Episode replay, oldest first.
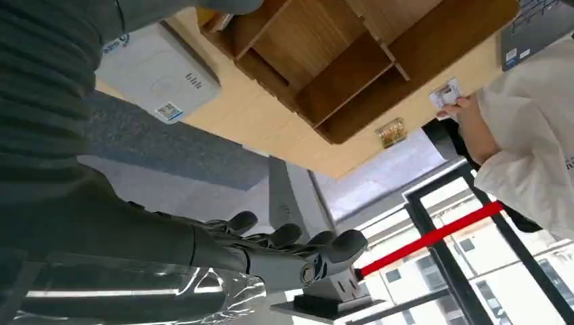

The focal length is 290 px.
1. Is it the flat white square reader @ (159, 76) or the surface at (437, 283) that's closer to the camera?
The nearer one is the flat white square reader @ (159, 76).
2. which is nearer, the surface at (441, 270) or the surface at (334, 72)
The closer one is the surface at (334, 72).
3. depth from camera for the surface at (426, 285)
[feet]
About 11.4 feet.
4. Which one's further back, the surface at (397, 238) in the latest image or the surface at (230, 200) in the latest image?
The surface at (397, 238) in the latest image is further away.
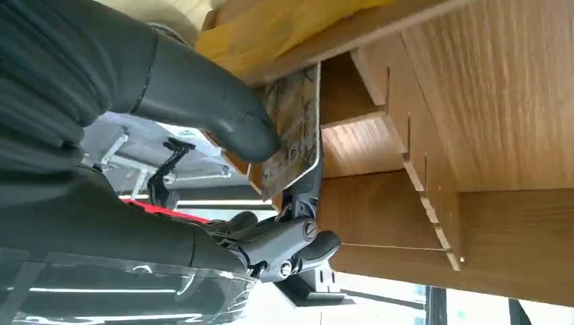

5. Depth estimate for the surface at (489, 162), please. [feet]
About 0.6 feet.
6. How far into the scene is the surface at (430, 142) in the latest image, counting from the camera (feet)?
About 0.5 feet.
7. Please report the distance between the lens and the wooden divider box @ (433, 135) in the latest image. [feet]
About 0.5 feet.
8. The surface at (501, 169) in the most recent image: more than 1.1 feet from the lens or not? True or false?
False.
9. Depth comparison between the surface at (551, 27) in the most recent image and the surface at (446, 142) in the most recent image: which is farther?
the surface at (446, 142) in the most recent image
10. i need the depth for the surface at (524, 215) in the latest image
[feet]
0.6 feet.
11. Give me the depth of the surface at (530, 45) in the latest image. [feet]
The depth is 0.4 feet.
